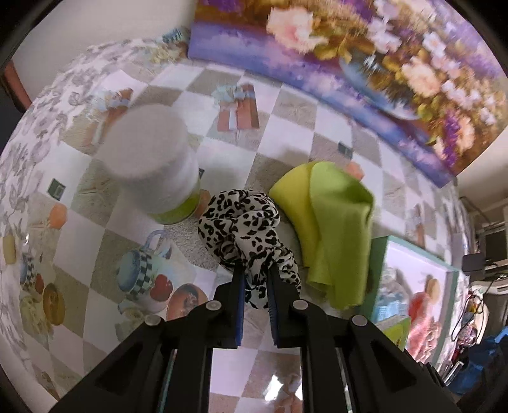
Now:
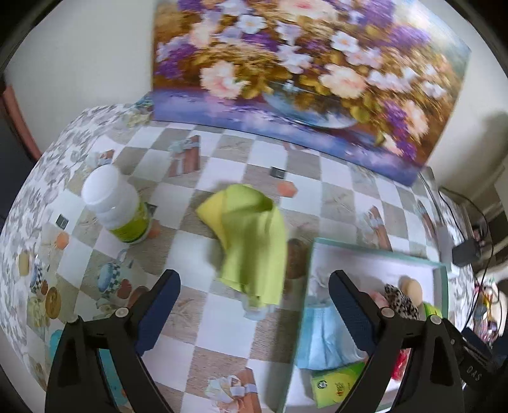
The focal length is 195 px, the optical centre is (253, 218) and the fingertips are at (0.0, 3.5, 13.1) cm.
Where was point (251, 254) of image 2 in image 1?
[348, 252]
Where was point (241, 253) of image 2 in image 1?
[337, 250]
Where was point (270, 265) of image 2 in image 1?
[362, 265]
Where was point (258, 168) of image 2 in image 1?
[326, 140]
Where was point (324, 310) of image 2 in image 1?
[386, 308]
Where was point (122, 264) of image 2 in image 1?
[155, 252]
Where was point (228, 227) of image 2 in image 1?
[321, 215]
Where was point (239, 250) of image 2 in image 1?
[334, 246]
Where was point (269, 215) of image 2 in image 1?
[370, 209]
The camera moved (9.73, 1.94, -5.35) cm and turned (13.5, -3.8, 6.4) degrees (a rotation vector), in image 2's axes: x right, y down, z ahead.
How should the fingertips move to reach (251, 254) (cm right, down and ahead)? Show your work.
In image 1: (348, 252)
Lens distortion: too large to triangulate
Depth ~ 17.9 cm
Right of the camera = (x - centre x) * depth / focal length = (251 - 253) * 17.9 / 195 = -0.2 cm
Down from the camera = (y - centre y) * depth / focal length = (254 - 218) * 17.9 / 195 = 3.3 cm
From the fingertips = (right, down, depth) - fingertips = (-0.2, 3.3, 17.9) - (0.0, 3.5, 13.1) = (-0.2, -0.2, 4.8) cm
Between the fingers? no
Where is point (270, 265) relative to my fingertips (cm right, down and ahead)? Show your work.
In image 1: (362, 265)
Lens distortion: too large to triangulate
Depth ~ 18.8 cm
Right of the camera = (x - centre x) * depth / focal length = (270 - 253) * 18.8 / 195 = 1.6 cm
Down from the camera = (y - centre y) * depth / focal length = (265 - 218) * 18.8 / 195 = 4.5 cm
From the fingertips = (right, down, depth) - fingertips = (1.6, 4.5, 18.8) - (0.0, 3.5, 13.1) = (1.6, 1.0, 5.7) cm
Between the fingers? no
